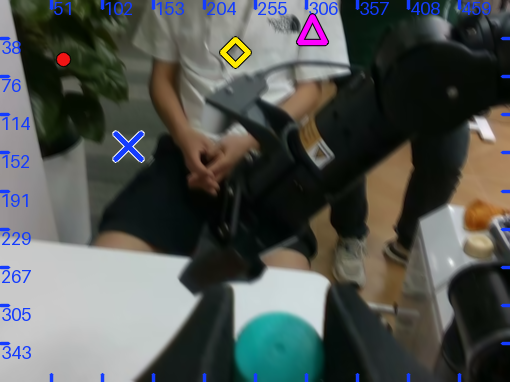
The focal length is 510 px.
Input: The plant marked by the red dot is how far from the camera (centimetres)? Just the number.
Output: 95.9
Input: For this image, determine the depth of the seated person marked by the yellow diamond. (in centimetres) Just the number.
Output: 99.2
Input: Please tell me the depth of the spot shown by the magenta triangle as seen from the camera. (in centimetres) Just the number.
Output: 102.8
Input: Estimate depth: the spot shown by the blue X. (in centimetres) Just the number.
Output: 188.5
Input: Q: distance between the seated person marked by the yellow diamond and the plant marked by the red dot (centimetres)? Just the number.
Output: 31.7
